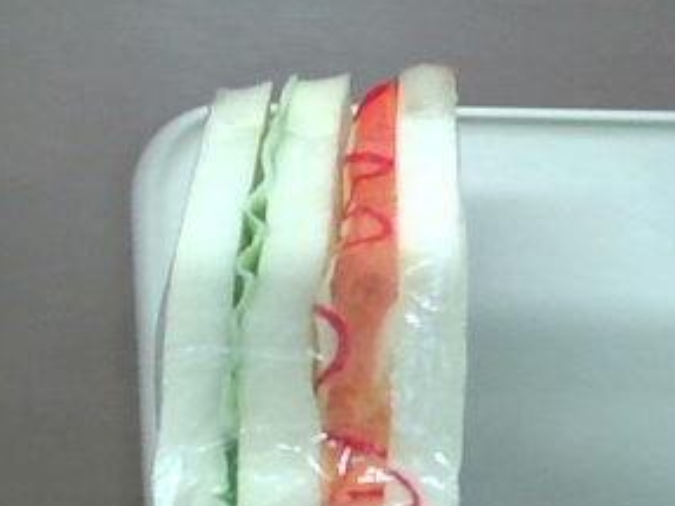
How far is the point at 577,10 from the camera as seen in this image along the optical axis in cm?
32.3

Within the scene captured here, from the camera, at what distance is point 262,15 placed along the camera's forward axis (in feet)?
1.080

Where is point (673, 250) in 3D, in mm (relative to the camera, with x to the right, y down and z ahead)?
(122, -1, 328)

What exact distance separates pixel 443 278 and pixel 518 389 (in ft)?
0.657

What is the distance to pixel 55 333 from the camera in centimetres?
34.6

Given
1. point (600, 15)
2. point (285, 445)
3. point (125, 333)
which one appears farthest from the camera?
point (125, 333)

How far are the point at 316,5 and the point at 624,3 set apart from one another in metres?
0.107

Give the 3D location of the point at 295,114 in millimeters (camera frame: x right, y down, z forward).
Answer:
(-8, -26, 176)

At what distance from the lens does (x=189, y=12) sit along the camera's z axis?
0.330 meters

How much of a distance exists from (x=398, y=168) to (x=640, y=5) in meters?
0.196

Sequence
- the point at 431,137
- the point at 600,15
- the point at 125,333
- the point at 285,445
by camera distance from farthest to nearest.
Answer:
the point at 125,333 → the point at 600,15 → the point at 431,137 → the point at 285,445

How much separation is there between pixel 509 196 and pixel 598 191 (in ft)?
0.105

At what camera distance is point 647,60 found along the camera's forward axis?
0.323 metres

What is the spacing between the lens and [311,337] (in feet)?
0.479

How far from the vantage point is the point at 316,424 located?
139 mm

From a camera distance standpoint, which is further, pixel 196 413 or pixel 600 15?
pixel 600 15

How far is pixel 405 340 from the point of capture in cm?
14.4

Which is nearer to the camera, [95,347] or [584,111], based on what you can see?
[584,111]

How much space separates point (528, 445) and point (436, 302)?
211 mm

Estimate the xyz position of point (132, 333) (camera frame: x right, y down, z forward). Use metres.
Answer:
(-0.077, 0.031, 0.345)

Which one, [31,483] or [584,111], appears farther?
[31,483]

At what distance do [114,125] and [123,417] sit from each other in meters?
0.109

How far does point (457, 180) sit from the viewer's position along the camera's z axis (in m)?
0.162
